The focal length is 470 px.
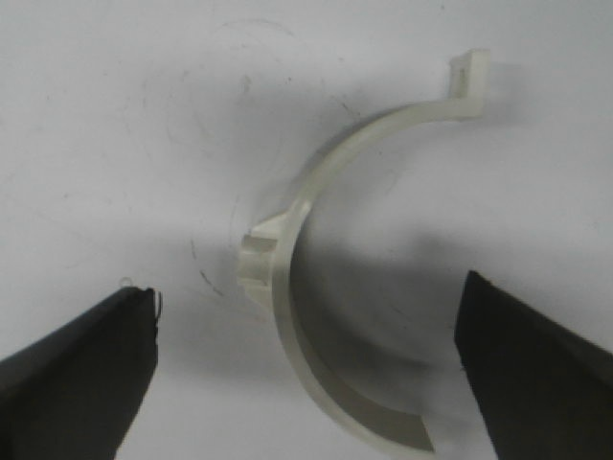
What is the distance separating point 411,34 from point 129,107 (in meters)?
0.10

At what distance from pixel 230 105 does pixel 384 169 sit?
0.187 feet

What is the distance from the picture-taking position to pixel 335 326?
16.9cm

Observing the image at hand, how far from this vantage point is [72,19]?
0.514 feet

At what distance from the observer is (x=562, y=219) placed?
16.5 centimetres

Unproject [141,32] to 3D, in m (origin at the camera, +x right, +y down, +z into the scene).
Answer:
(-0.055, -0.059, 0.157)

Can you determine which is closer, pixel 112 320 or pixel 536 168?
pixel 112 320

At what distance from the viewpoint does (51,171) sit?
161mm

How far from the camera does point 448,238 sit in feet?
0.54

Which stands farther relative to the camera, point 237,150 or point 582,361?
point 237,150

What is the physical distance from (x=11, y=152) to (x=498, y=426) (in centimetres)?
16.6

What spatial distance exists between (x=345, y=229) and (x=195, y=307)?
0.06 meters

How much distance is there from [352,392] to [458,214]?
7.4 centimetres

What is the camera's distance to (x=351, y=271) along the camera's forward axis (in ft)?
0.55

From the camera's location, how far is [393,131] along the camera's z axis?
149mm

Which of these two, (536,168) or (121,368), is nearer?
(121,368)

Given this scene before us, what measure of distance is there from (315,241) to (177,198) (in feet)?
0.17

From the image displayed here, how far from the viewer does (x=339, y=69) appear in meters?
0.16

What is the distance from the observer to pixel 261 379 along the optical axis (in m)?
0.17

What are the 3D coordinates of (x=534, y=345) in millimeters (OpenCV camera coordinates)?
(42, 25, 87)

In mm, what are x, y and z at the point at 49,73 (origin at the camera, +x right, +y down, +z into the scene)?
(-86, -45, 158)
